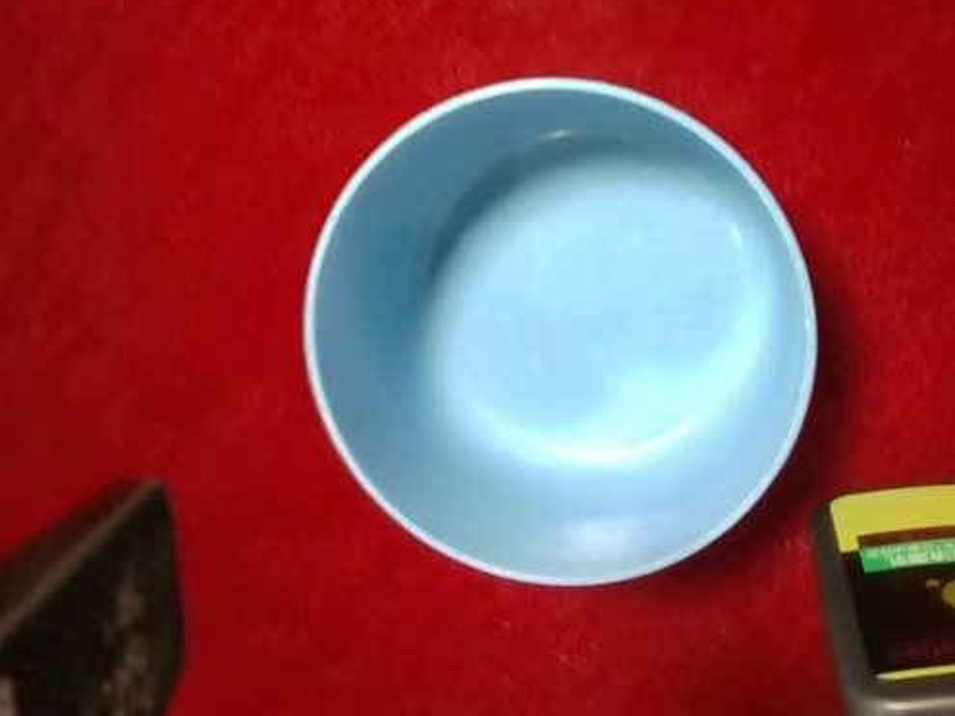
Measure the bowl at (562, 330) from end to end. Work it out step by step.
True size ~ 11.0 cm
Edge pixels: (305, 331), (815, 331)
Size in pixels = 815 - 305 = 510 px
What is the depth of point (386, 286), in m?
0.287
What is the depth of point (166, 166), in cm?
31.4
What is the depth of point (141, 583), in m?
0.120
